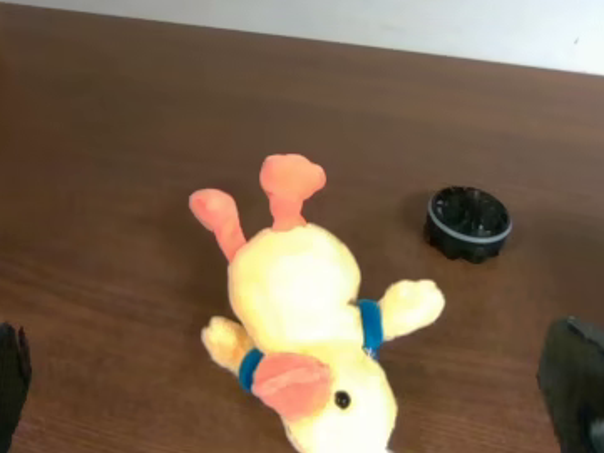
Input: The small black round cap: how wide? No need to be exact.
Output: 5 centimetres
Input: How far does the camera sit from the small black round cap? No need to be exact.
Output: 35 centimetres
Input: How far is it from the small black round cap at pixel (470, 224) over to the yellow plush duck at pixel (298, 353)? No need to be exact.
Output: 17 centimetres
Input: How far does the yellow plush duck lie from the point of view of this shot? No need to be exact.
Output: 24 centimetres
